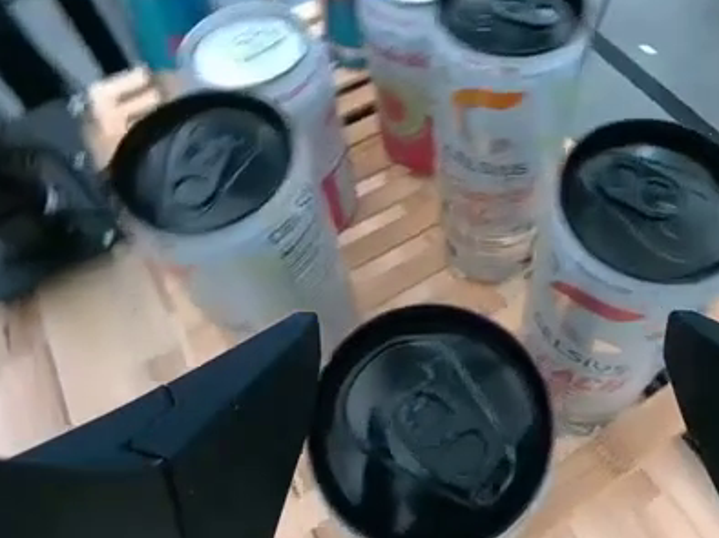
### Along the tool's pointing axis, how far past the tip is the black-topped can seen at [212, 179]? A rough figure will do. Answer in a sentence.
Moving straight along its axis, the tool tip reaches the level of the black-topped can seen at [212, 179] after 6 cm.

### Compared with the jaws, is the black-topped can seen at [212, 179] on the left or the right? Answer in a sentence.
With the gripper as reference, the black-topped can seen at [212, 179] sits to the left.

